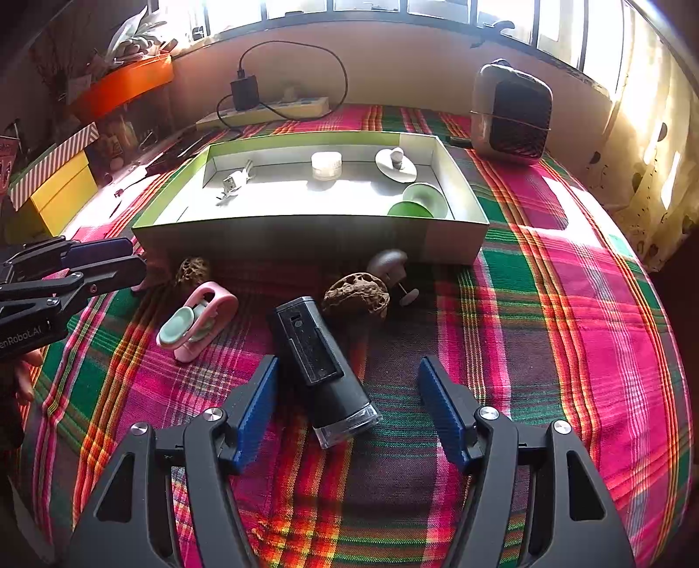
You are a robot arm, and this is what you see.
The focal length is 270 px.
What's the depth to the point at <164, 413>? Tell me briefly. About 105 mm from the camera.
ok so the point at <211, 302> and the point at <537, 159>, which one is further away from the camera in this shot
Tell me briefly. The point at <537, 159>, I'd say.
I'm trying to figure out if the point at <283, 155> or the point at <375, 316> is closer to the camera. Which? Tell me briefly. I'd say the point at <375, 316>.
